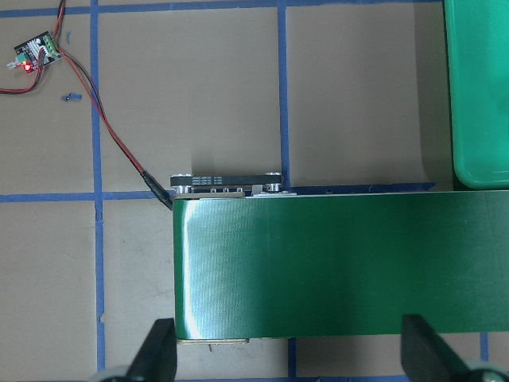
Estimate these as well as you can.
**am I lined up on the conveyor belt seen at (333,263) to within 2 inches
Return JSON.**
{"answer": false}

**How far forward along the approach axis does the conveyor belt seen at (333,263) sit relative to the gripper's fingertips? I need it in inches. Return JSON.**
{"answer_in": 9}

